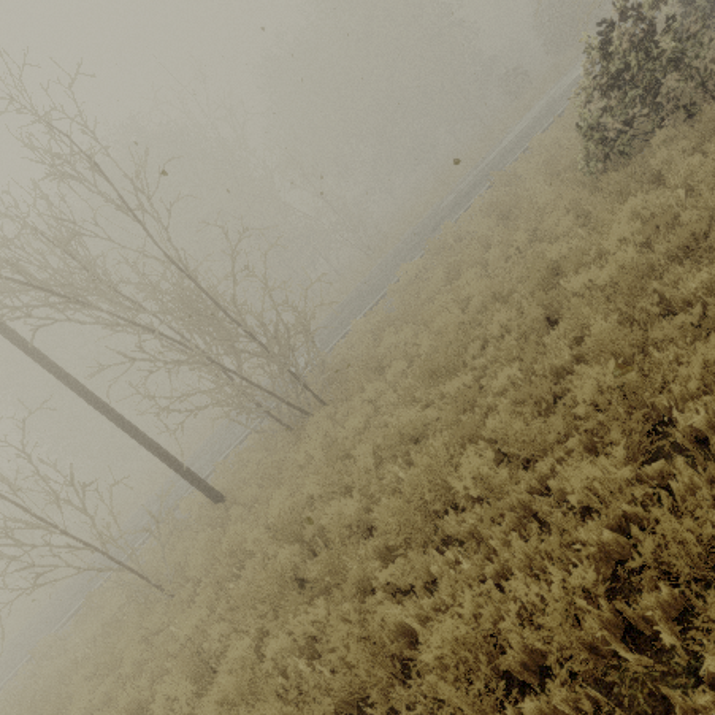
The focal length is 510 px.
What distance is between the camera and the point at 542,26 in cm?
3369

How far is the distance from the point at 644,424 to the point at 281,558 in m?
5.48

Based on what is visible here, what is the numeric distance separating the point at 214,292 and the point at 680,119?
10092 millimetres

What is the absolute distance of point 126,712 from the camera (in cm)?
734

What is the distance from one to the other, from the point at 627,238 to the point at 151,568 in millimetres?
13046

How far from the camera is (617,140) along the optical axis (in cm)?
1004

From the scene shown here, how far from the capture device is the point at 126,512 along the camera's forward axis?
88.5 feet

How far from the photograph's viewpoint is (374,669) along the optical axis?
444 cm

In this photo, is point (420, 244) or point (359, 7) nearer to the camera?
point (420, 244)

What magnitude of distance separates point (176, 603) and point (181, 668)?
3.11 m

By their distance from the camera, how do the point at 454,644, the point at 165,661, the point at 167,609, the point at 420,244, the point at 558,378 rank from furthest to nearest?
the point at 420,244
the point at 167,609
the point at 165,661
the point at 558,378
the point at 454,644

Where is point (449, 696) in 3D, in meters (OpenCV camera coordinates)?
(0.68, 2.50, 3.46)

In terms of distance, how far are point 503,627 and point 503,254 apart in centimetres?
901

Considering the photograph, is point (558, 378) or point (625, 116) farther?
point (625, 116)

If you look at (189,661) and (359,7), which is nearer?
(189,661)

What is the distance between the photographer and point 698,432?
4.21m

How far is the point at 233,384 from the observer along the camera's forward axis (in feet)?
39.2

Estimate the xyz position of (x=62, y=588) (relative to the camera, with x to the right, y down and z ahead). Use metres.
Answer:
(-13.25, 10.54, 22.74)

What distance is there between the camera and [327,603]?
6.05 meters

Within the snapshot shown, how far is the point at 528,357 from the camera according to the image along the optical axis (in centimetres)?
656

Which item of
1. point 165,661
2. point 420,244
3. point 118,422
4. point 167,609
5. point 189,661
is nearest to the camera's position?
point 189,661

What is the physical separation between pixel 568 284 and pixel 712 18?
382 inches
